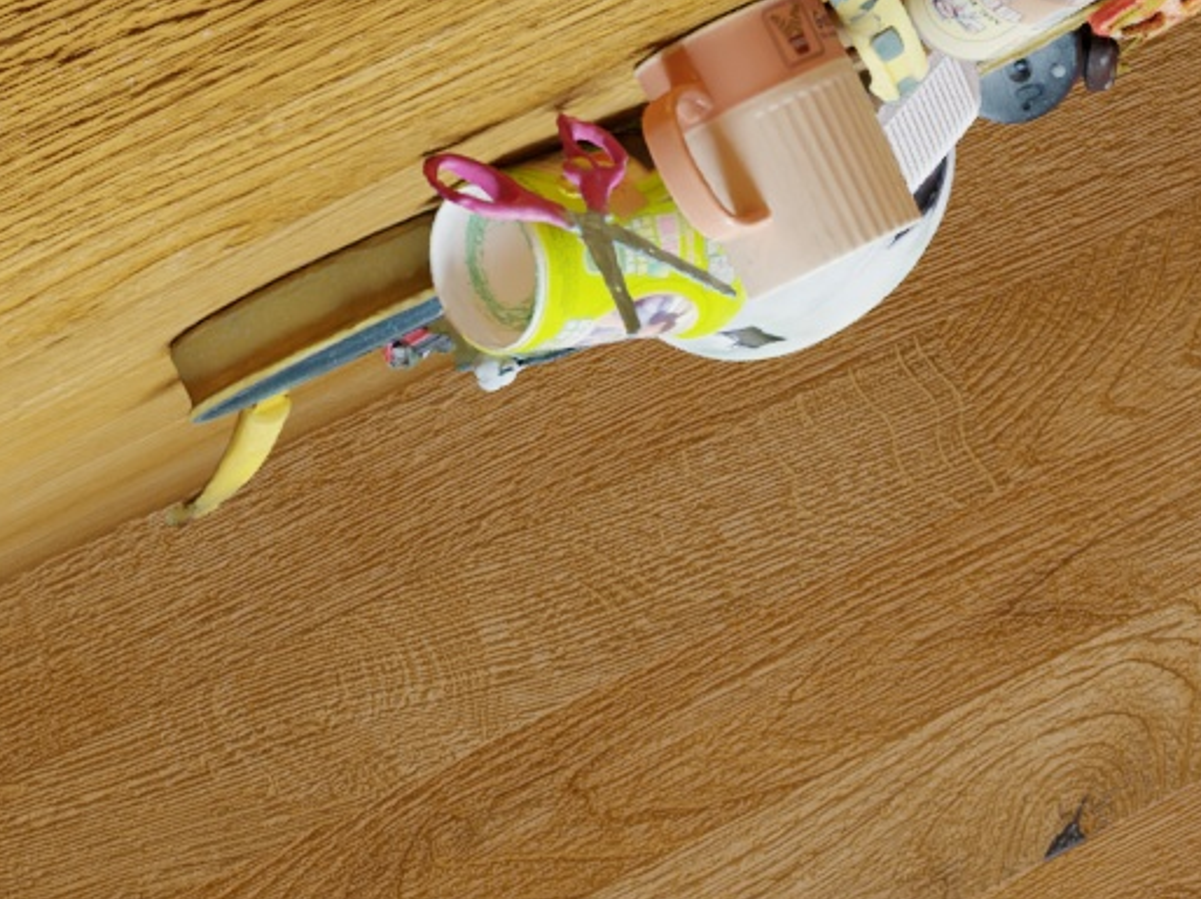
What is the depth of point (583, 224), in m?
0.94
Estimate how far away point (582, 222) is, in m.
0.82
